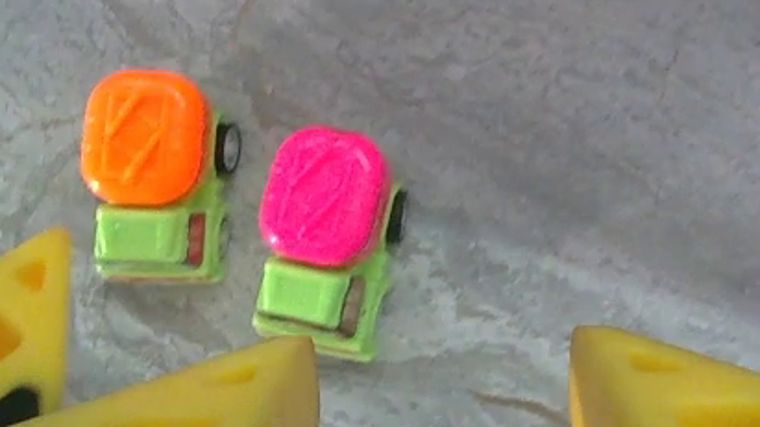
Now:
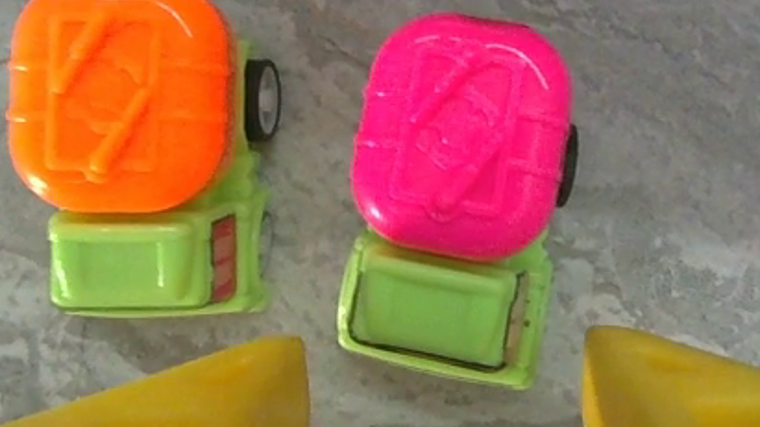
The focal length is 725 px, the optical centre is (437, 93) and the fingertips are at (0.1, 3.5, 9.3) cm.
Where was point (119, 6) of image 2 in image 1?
[146, 88]
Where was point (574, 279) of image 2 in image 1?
[418, 267]
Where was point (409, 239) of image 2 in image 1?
[286, 251]
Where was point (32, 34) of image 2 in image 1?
[98, 101]
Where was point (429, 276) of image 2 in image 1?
[298, 273]
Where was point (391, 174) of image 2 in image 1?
[279, 214]
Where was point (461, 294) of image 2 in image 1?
[315, 285]
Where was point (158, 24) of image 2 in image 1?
[167, 99]
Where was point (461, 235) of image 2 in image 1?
[314, 251]
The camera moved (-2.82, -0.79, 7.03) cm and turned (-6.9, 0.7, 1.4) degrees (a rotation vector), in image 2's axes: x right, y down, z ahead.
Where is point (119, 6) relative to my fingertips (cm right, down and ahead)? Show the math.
In image 1: (146, 88)
Lens distortion: small, but the parallax is too slight for a reliable depth
Depth by eye ~ 8.5 cm
Right of the camera = (x - centre x) * depth / focal length = (119 - 437) * 8.5 / 725 = -3.7 cm
Down from the camera = (y - centre y) * depth / focal length = (6 - 93) * 8.5 / 725 = -1.0 cm
From the fingertips = (right, down, depth) - fingertips = (-3.7, -1.0, 8.5) - (0.1, 3.5, 9.3) = (-3.8, -4.5, -0.8) cm
If I closed now, would that point be between the fingertips? no
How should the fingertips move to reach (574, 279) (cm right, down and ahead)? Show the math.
In image 1: (418, 267)
Lens distortion: small
Corrected for the turn = (418, 267) rotated by (6.9, -0.7, -1.4) degrees = (413, 177)
Disparity in x = 413 - 574 = -161 px
Pixels from centre = 413 - 437 = -24 px
Depth = (focal length * move right - pixels from centre * move ahead) / disparity = (725 * (-2.82) - (-24) * 7.03) / (-161) = (-2044.5 - (-168.72)) / (-161) = -1875.78 / (-161) = 11.7 cm
Right of the camera = (x - centre x) * depth / focal length = (574 - 437) * 11.7 / 725 = 2.2 cm
Down from the camera = (y - centre y) * depth / focal length = (279 - 93) * 11.7 / 725 = 3.0 cm
From the fingertips = (right, down, depth) - fingertips = (2.2, 3.0, 11.7) - (0.1, 3.5, 9.3) = (2.1, -0.5, 2.4) cm
If I closed now, would that point be between the fingertips? no
